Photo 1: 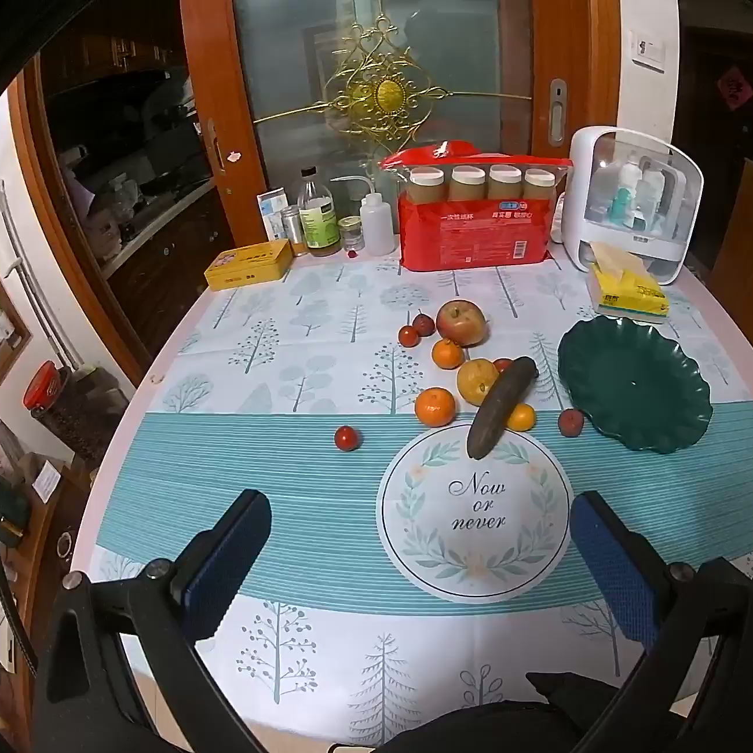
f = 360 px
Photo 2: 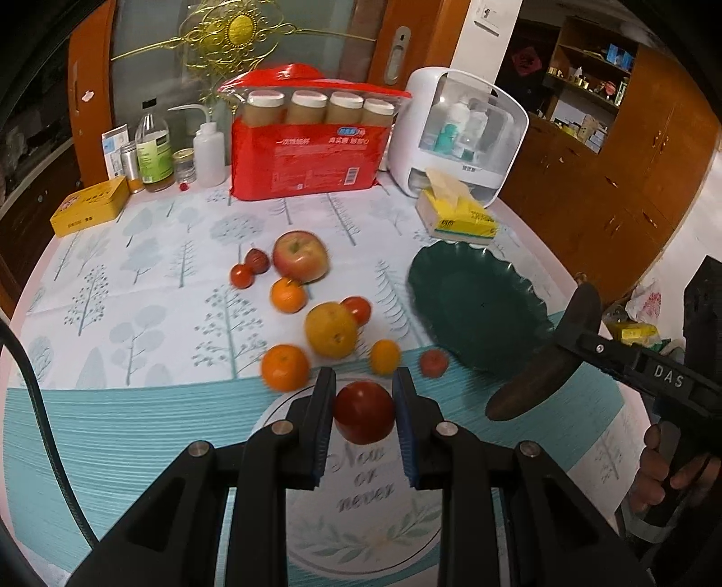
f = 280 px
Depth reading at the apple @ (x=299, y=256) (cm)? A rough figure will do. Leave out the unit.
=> 30
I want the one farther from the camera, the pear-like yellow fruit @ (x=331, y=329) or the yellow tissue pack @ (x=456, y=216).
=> yellow tissue pack
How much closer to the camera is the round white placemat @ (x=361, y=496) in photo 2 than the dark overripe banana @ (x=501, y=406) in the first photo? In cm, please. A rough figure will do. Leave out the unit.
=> 17
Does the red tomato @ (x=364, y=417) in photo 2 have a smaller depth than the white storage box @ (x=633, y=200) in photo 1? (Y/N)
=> Y.
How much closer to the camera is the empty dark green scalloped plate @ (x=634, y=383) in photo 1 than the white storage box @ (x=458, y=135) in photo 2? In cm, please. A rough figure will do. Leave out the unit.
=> 7
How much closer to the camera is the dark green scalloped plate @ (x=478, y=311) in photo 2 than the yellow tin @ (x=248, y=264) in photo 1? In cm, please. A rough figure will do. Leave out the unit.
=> 27
